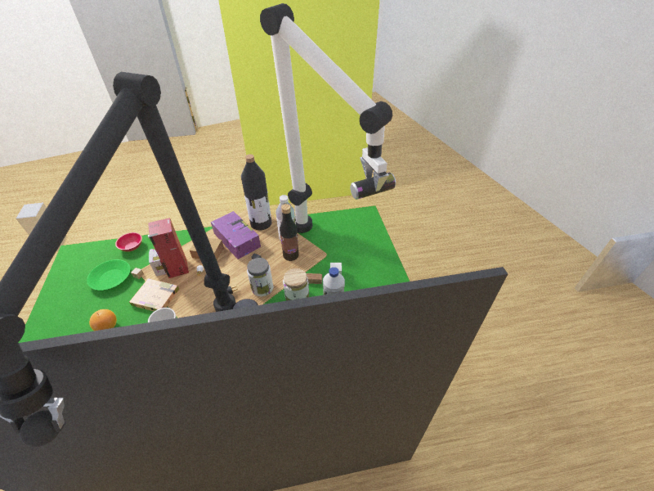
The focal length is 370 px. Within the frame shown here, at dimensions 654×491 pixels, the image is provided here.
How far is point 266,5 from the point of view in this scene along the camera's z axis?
6.480 ft

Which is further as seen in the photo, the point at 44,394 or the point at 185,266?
the point at 185,266

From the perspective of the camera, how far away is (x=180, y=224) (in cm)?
275.3

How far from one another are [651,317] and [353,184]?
218.5cm

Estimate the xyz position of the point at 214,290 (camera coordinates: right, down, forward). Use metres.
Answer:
(-0.342, 0.136, 1.124)

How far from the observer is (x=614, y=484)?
1.569 m

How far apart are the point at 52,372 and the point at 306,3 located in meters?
2.072

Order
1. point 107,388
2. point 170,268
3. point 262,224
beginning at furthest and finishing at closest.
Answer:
point 262,224 → point 170,268 → point 107,388

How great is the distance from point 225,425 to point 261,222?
73.5 centimetres

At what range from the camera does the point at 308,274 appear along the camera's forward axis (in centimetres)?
128.4

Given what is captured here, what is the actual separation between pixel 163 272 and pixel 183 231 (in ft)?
0.742

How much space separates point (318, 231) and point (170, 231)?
554 mm

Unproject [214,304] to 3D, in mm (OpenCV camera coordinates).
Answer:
(-361, 187, 1184)

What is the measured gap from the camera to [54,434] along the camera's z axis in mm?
625

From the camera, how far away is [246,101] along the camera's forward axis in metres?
2.307

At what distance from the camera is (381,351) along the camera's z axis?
87.3 centimetres

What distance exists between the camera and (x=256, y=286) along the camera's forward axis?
3.954 ft

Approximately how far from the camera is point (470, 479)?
1584mm

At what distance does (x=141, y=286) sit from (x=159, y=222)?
23.4 cm

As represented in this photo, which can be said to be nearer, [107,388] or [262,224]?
[107,388]

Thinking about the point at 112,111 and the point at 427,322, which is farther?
the point at 427,322

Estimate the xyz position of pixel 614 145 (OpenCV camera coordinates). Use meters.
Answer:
(1.713, -0.597, 2.199)

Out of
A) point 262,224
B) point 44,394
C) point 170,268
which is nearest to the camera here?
point 44,394
